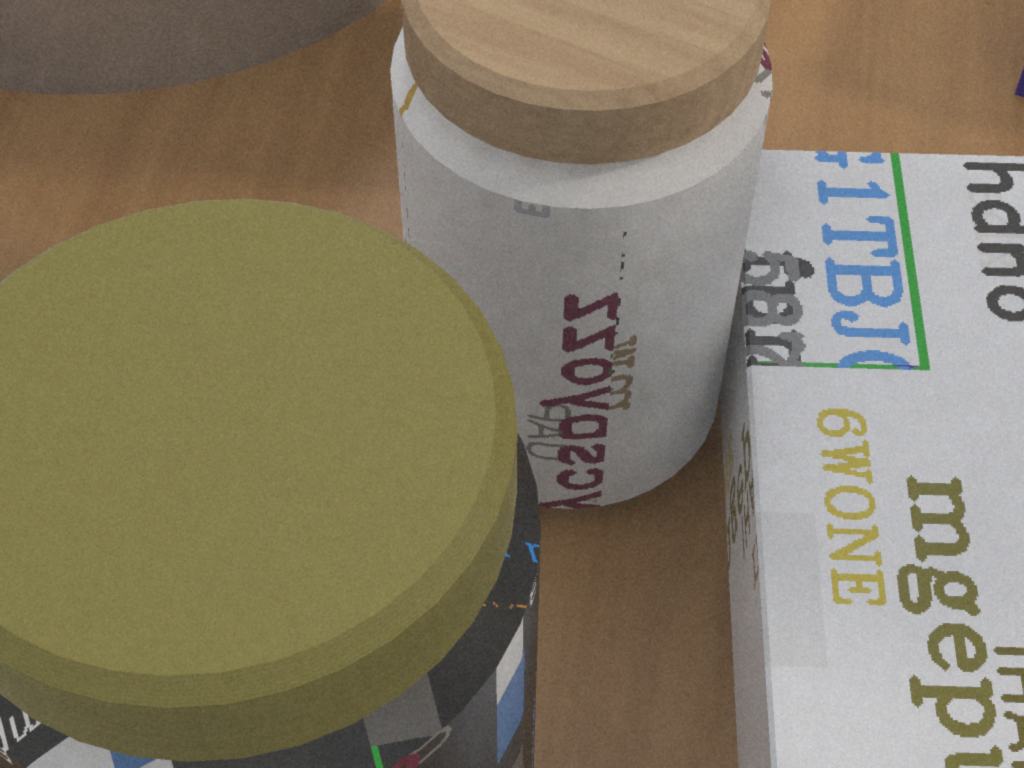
In this picture, how far from the camera is the spot at pixel (309, 521)?
A: 6.8 cm
B: 14.9 cm
=> B: 14.9 cm
The spot at pixel (894, 329): more than 20 cm from the lens or not?
A: Yes
B: No
=> A: Yes
Guess how far the spot at pixel (838, 127) is from the lens.
A: 39.0 cm
B: 11.6 cm
C: 21.3 cm
=> A: 39.0 cm
Find the real distance, not the image one, between the spot at pixel (793, 623) and the spot at pixel (561, 124).
A: 20.2 cm
B: 13.4 cm
C: 8.9 cm
D: 5.9 cm
=> C: 8.9 cm
Using depth, how far is the spot at pixel (894, 329) from the spot at pixel (838, 127)?
A: 10.0 cm
B: 4.8 cm
=> A: 10.0 cm
Let me know the depth of the spot at pixel (561, 124).
A: 36.0 cm
B: 24.1 cm
=> B: 24.1 cm
So how far away from us is the spot at pixel (386, 160) in this picture?
A: 38.3 cm
B: 60.7 cm
C: 15.3 cm
D: 24.2 cm
=> A: 38.3 cm
If I drew a straight line from the spot at pixel (386, 160) to the spot at pixel (20, 14), how long would it be?
A: 8.8 cm
B: 33.1 cm
C: 17.1 cm
=> A: 8.8 cm
